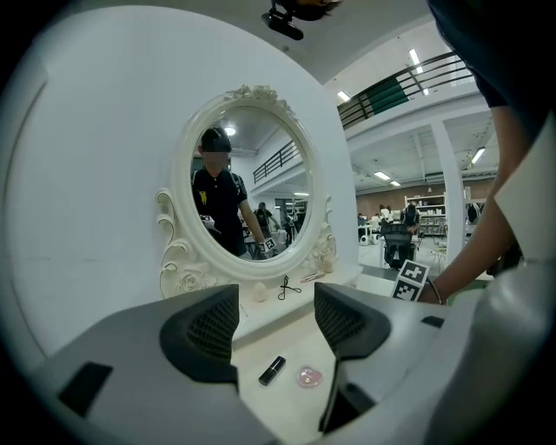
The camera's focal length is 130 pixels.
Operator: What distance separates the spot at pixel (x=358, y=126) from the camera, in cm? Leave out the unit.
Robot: 230.3
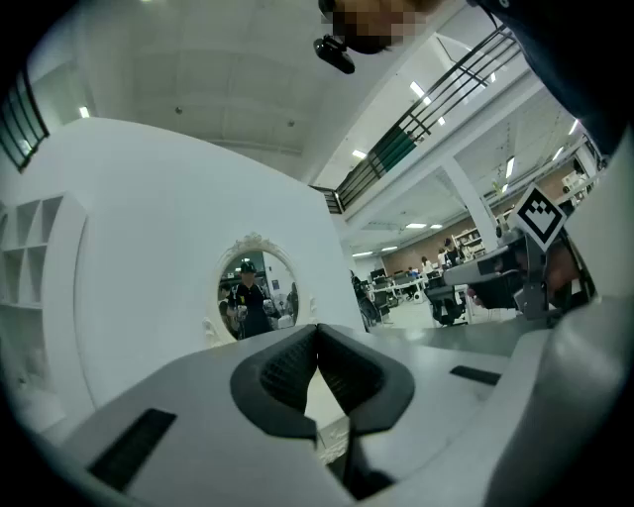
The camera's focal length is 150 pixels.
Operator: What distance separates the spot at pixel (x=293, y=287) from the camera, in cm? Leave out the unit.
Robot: 96.7
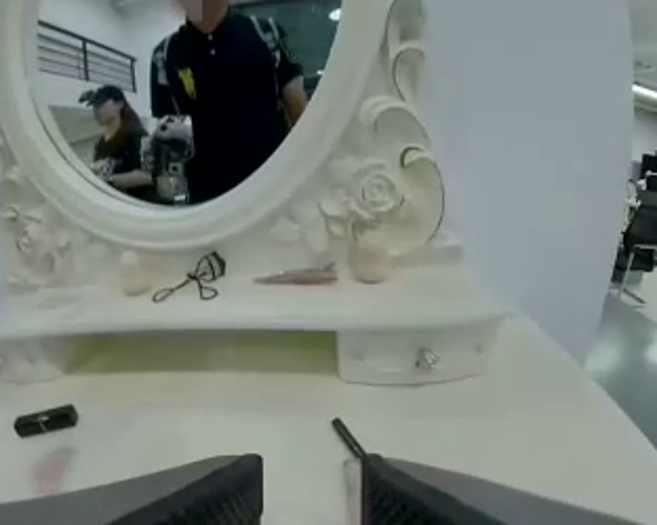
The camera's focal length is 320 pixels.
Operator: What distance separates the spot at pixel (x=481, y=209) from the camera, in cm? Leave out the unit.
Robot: 41.0
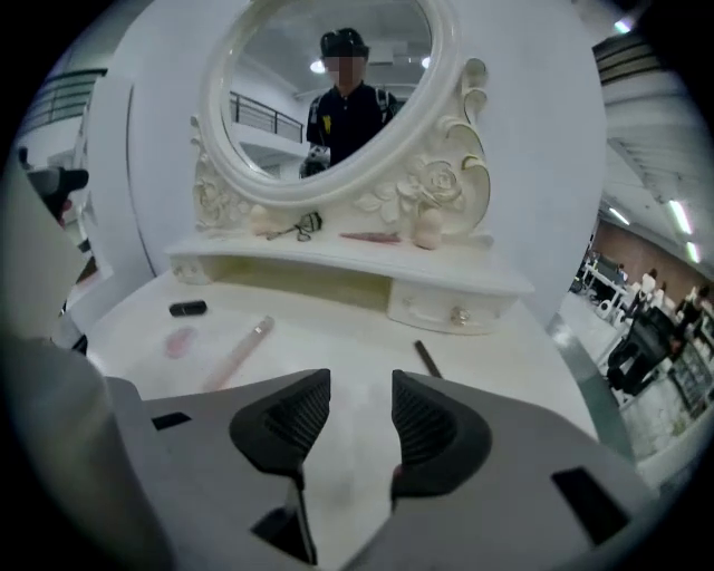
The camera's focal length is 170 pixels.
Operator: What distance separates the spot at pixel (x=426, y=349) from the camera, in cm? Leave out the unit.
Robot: 19.4
